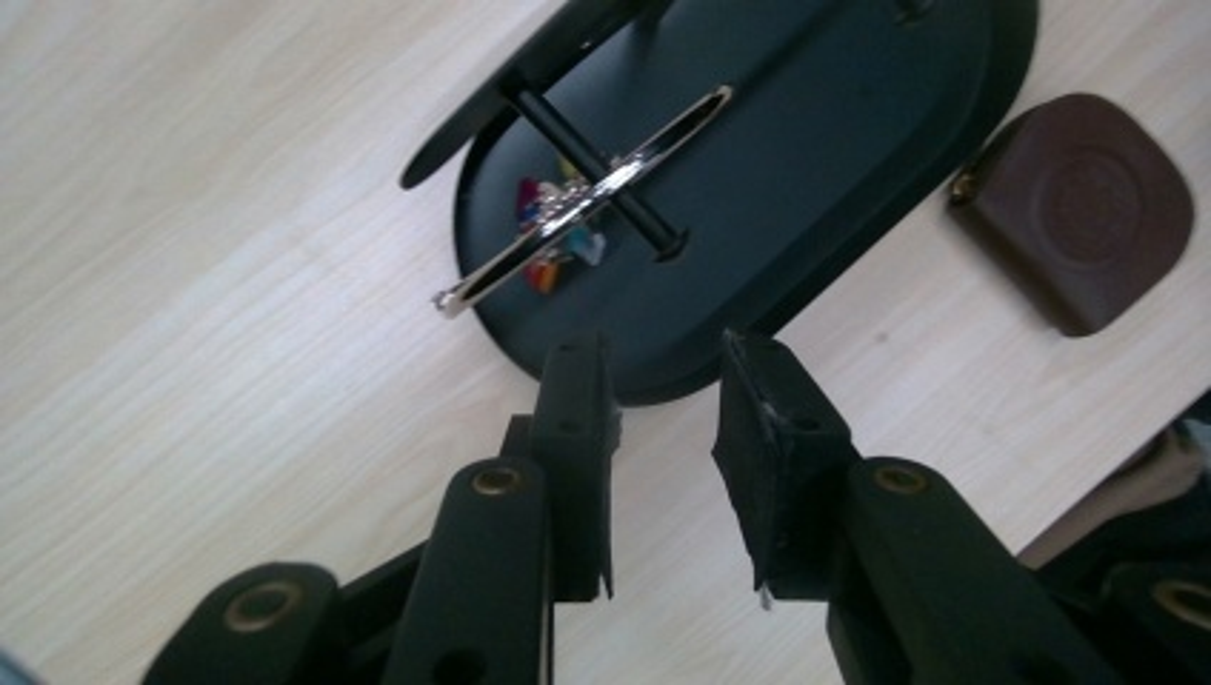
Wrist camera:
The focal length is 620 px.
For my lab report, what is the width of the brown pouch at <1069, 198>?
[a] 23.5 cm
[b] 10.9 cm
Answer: b
